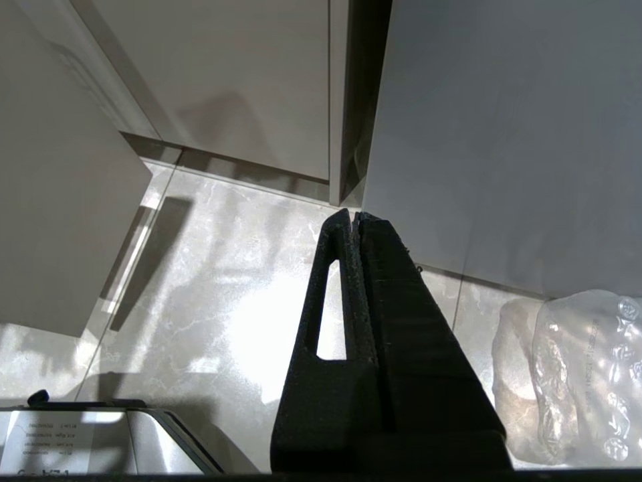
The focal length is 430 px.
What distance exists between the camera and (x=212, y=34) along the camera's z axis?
48.4cm

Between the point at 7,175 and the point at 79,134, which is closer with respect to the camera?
the point at 7,175

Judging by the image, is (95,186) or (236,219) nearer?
(95,186)

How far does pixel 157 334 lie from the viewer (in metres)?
0.785

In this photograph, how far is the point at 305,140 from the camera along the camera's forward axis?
0.633 meters

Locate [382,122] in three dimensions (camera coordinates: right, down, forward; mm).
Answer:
(60, -114, 414)

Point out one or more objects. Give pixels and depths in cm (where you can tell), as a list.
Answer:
- clear plastic bag (614,375)
- tiled floor (214,281): 81.3 cm

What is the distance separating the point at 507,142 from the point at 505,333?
0.458 m

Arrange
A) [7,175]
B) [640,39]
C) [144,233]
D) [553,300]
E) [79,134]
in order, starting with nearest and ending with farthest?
1. [640,39]
2. [7,175]
3. [79,134]
4. [553,300]
5. [144,233]

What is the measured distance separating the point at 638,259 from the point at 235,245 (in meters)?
0.632

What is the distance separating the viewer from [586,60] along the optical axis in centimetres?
28.4

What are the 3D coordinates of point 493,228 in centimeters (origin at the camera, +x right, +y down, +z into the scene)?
(21.9, -1.6, 54.4)

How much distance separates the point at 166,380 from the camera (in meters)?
0.763

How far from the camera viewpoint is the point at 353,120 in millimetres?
597

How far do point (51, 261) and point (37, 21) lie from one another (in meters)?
0.312

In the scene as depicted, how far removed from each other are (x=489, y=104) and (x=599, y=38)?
0.300ft

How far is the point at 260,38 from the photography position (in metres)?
0.466

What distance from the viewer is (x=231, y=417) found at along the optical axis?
0.745 meters
